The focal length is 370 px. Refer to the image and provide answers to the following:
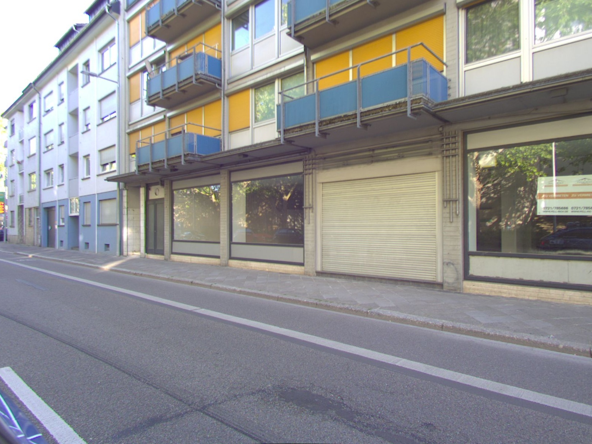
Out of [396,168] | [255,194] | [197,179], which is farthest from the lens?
[255,194]

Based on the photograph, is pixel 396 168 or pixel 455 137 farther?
pixel 396 168

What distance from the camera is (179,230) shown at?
634 inches

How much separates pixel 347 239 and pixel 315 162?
2.31m

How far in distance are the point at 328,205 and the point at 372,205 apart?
1.35 metres

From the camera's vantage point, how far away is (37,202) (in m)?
29.6

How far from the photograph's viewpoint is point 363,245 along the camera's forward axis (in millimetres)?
9460

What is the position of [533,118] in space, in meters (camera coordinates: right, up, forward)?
(4.58, 1.94, 7.08)

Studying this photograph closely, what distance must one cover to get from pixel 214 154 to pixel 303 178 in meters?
3.01

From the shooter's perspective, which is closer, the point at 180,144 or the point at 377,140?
the point at 377,140

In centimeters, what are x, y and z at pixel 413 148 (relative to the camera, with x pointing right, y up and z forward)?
(273, 166, 857)

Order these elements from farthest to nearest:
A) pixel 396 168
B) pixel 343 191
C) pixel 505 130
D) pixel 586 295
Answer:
pixel 343 191
pixel 396 168
pixel 505 130
pixel 586 295

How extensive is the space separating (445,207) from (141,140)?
14843 mm

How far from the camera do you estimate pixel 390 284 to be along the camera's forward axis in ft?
29.3

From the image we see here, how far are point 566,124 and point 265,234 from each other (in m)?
15.0

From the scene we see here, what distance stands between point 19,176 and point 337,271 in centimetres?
3642

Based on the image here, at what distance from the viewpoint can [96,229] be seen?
21.1 m

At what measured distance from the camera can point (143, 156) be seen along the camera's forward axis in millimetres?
14333

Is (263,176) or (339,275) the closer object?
(339,275)

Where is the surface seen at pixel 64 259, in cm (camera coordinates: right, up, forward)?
(-1164, -187, 1866)

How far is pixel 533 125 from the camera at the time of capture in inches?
274

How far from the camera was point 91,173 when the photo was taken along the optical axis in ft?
71.0

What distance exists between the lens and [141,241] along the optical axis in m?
17.4
